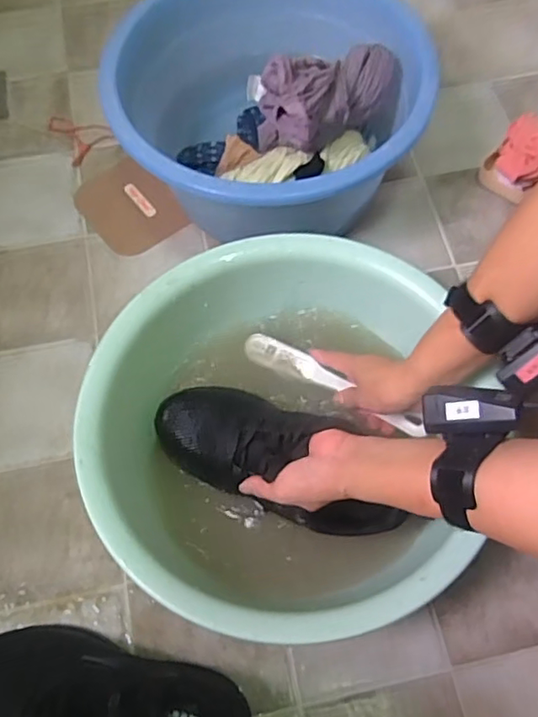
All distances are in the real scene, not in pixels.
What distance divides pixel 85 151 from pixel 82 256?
0.182 m

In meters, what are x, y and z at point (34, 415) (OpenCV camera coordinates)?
(-0.271, 0.070, 0.691)

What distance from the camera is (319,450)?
496 millimetres

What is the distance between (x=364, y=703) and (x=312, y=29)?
0.796 meters

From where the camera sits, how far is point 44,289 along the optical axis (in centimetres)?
77.9

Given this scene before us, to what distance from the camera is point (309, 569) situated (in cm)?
52.9

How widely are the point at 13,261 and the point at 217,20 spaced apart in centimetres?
39.6

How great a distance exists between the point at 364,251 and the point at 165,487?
0.314m

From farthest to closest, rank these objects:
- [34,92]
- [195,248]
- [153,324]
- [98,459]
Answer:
[34,92]
[195,248]
[153,324]
[98,459]

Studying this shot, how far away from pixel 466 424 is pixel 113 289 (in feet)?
1.703

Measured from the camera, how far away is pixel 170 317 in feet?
1.998

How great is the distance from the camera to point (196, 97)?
0.803 metres

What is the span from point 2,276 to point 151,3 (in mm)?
372

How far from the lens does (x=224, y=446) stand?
22.23 inches

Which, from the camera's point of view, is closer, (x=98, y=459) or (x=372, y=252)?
(x=98, y=459)

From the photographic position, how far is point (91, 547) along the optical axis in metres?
0.613

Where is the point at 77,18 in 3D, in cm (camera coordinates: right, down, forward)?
(-29.7, -52.6, 101.0)

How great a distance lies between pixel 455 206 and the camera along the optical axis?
2.615 ft

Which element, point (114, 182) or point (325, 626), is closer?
point (325, 626)

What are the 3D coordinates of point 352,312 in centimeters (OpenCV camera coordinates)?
(9.3, -4.8, 64.6)

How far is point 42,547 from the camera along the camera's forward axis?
24.26 inches

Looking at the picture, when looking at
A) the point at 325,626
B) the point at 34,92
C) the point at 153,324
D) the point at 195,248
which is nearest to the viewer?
the point at 325,626

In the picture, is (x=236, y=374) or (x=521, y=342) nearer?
(x=521, y=342)
